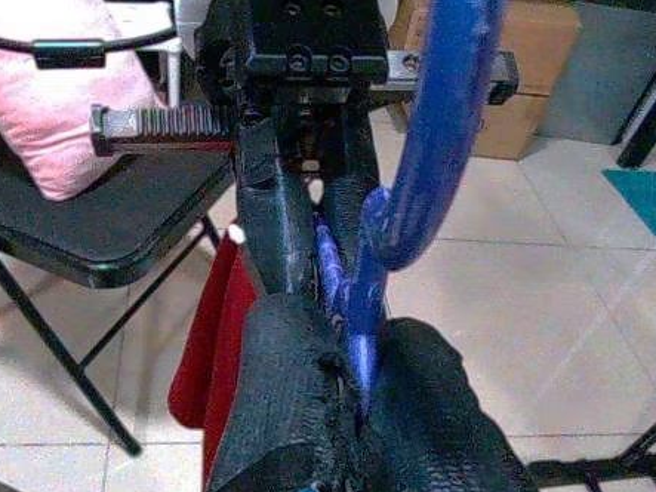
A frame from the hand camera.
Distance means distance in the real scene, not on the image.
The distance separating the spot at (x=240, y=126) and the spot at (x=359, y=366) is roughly 10 centimetres.
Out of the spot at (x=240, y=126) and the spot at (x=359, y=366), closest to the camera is the spot at (x=359, y=366).
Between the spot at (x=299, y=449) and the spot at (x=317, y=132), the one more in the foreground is the spot at (x=299, y=449).
